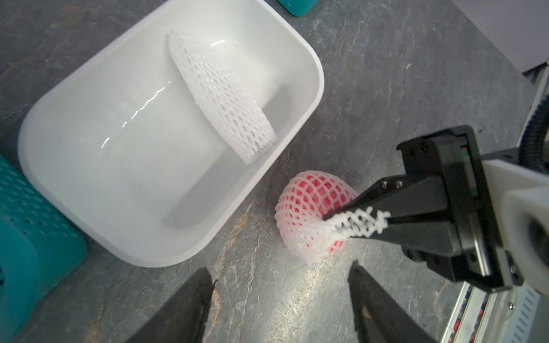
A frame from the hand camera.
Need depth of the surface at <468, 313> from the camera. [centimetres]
27cm
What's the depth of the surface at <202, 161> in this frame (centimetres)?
22cm
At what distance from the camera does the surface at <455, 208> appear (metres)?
0.11m
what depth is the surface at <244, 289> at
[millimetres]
215mm
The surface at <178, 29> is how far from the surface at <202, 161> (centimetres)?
13cm
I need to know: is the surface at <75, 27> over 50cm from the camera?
No
